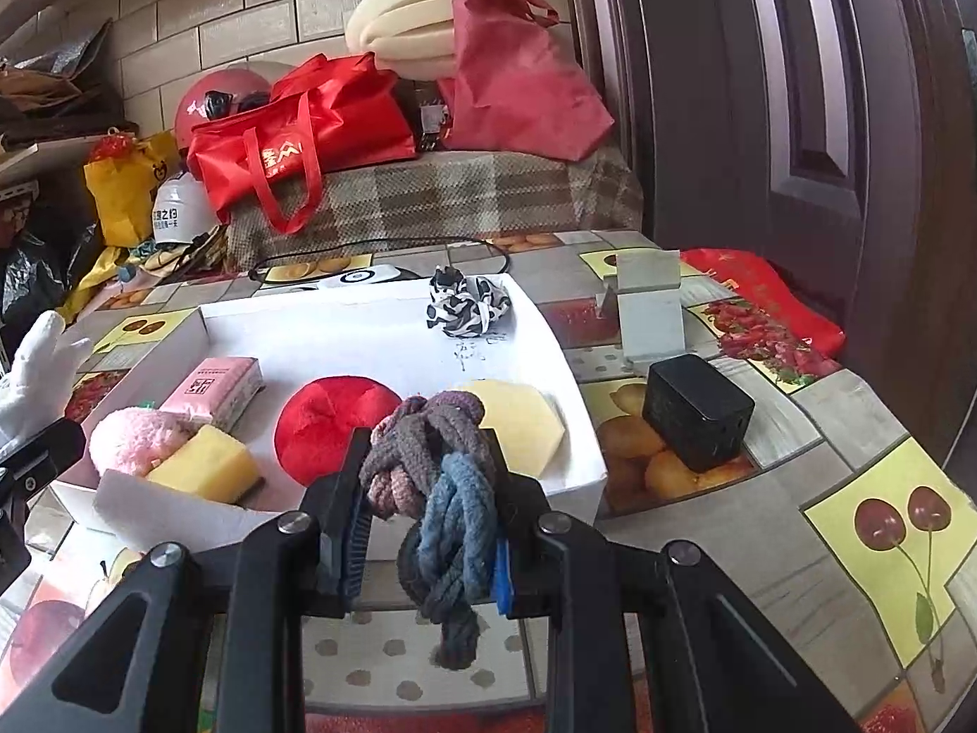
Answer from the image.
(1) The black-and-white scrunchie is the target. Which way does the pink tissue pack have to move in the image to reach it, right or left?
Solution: Right
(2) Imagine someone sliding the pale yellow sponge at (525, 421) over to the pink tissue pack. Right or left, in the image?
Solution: Left
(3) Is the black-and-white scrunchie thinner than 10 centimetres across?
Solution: Yes
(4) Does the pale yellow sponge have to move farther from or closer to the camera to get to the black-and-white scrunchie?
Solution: Farther
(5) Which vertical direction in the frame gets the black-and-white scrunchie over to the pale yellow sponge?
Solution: Down
